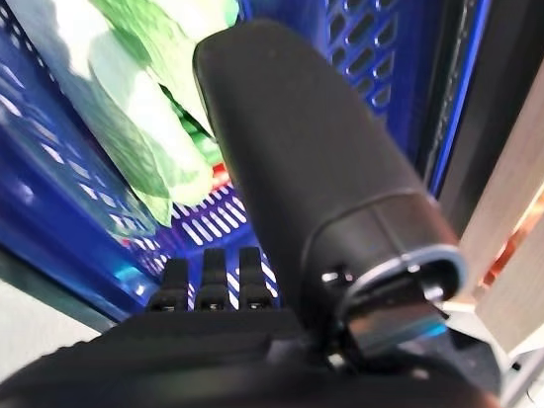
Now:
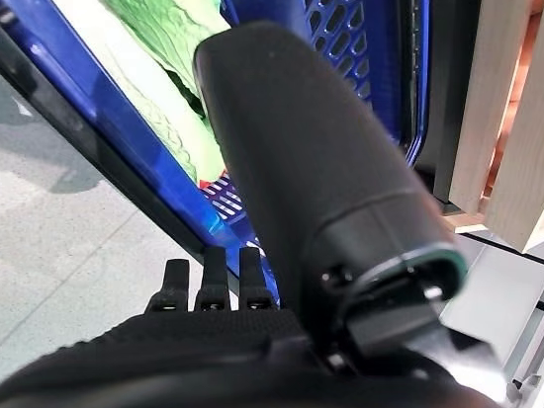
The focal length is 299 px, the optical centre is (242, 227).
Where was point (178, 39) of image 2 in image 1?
[168, 52]
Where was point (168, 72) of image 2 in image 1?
[158, 84]
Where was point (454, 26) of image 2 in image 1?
[495, 99]
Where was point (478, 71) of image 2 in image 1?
[510, 155]
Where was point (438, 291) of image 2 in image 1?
on the gripper
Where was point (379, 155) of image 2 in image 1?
on the gripper
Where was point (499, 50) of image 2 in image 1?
[541, 142]
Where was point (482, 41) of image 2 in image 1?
[523, 125]
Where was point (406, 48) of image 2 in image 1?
[433, 113]
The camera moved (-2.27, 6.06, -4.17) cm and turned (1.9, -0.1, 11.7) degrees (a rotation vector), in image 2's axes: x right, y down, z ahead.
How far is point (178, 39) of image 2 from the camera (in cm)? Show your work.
In image 1: (168, 52)
Lens distortion: small
Without the rotation = (168, 52) rotated by (-1.9, 0.1, -11.7) degrees = (138, 83)
Parallax in y = 83 - 39 = 44 px
Pixels from centre = 83 - 227 = -144 px
Depth = (focal length * move down - pixels from centre * move ahead) / parallax = (299 * 6.06 - (-144) * (-4.17)) / 44 = (1811.94 - 600.48) / 44 = 1211.46 / 44 = 27.5 cm
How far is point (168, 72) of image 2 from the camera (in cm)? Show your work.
In image 1: (158, 84)
Lens distortion: small
Without the rotation = (158, 84) rotated by (-1.9, 0.1, -11.7) degrees = (134, 116)
Parallax in y = 116 - 72 = 44 px
Pixels from centre = 116 - 227 = -111 px
Depth = (focal length * move down - pixels from centre * move ahead) / parallax = (299 * 6.06 - (-111) * (-4.17)) / 44 = (1811.94 - 462.87) / 44 = 1349.07 / 44 = 30.7 cm
